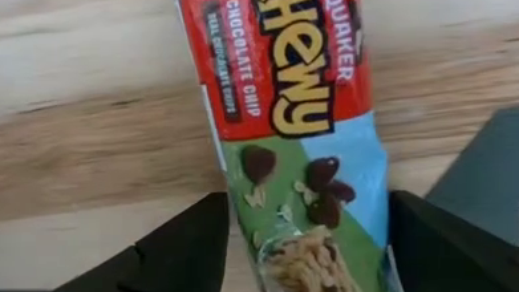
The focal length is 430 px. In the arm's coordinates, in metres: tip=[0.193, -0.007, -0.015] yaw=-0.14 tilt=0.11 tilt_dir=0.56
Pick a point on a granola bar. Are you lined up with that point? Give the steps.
Granola bar: at (301, 147)
Where the gripper would land: (312, 213)
Error right in the image ≈ -0.005 m
Error up in the image ≈ 0.022 m
Image right, in the arm's axes = (cos(yaw), sin(yaw)) = (cos(-0.14), sin(-0.14)) = (0.990, -0.140)
Image up, in the arm's axes = (-sin(yaw), cos(yaw)) = (0.140, 0.990)
Move = error right × image right + error up × image up = -0.005 × (0.990, -0.140) + 0.022 × (0.140, 0.990) = (-0.002, 0.022) m
Target = tip + move = (0.193, -0.007) + (-0.002, 0.022) = (0.191, 0.015) m
Length of the move = √((-0.002)² + 0.022²) = 0.022 m
Lined up (within 0.02 m)? 0.022 ≥ 0.02, so no
